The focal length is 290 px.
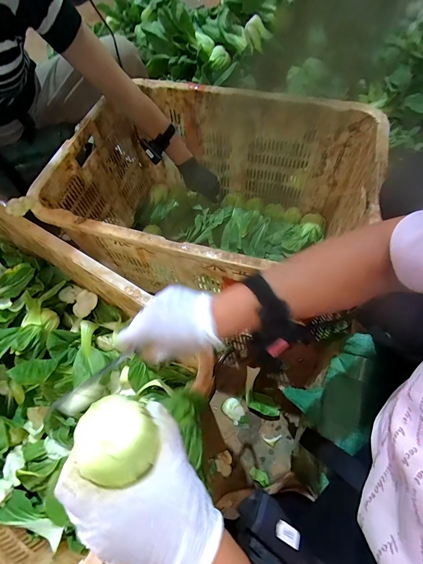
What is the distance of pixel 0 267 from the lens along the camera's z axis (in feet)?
2.128

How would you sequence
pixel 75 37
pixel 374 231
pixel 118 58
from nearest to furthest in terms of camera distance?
pixel 374 231, pixel 75 37, pixel 118 58

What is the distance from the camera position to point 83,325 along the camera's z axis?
60.4cm

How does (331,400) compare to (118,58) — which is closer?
(331,400)

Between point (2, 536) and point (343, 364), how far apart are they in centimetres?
67.6

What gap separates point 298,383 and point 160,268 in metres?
0.446

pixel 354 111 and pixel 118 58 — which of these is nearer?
pixel 354 111

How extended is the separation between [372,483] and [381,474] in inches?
0.48

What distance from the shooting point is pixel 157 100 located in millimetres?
747

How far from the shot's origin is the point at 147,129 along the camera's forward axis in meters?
0.745

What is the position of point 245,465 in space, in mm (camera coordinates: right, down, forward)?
(77, 414, 659)

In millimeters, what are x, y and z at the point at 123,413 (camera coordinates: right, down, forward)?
(-65, 96, 215)

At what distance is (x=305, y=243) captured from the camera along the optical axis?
0.862 metres

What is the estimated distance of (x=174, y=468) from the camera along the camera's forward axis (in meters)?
0.220

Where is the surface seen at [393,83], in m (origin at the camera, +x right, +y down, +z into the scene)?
(0.543, -0.592, 0.874)

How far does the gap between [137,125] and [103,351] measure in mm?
569

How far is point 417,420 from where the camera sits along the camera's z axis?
0.253m

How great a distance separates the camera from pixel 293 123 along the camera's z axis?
0.746 m

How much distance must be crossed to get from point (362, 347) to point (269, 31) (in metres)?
0.901

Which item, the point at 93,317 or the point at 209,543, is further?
the point at 93,317

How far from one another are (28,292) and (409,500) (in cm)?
69.6

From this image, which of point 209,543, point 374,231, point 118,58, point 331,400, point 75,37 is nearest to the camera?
point 209,543

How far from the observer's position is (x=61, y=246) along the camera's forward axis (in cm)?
53.3
